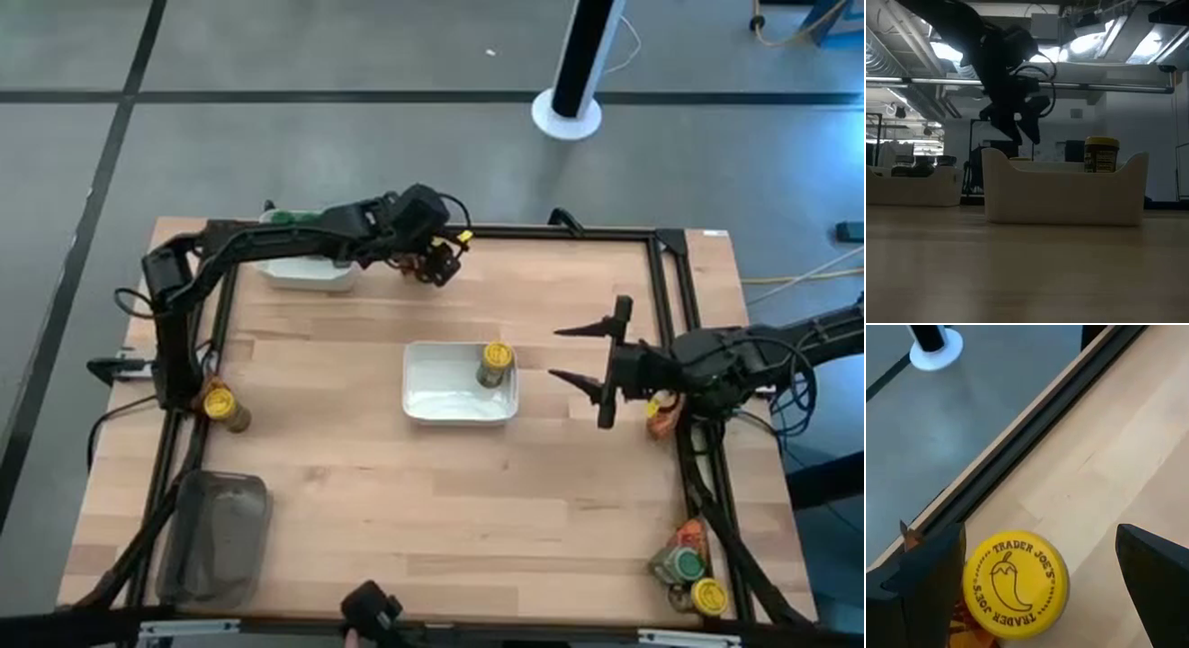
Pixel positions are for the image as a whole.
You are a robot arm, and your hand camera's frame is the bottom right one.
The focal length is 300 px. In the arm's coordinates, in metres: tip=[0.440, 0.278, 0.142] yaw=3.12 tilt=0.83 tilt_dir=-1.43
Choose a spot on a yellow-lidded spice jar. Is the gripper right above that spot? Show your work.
Yellow-lidded spice jar: pixel (1015, 586)
Where the gripper would land: (1039, 555)
Offset right in the picture ~ -0.011 m
Offset up in the picture ~ -0.012 m
Picture right, in the arm's axes = (cos(yaw), sin(yaw)) = (cos(3.12), sin(3.12)) = (-1.000, 0.022)
Picture up, in the arm's axes = (-sin(yaw), cos(yaw)) = (-0.022, -1.000)
Move = offset right * picture right + offset up * picture up = -0.011 * (-1.000, 0.022) + (-0.012) * (-0.022, -1.000) = (0.011, 0.012) m
Goal = tip + move = (0.440, 0.278) + (0.011, 0.012) = (0.451, 0.290) m
Distance to move = sqrt(0.011**2 + 0.012**2) = 0.016 m
Lined up (within 0.02 m)? 0.016 < 0.02, so yes
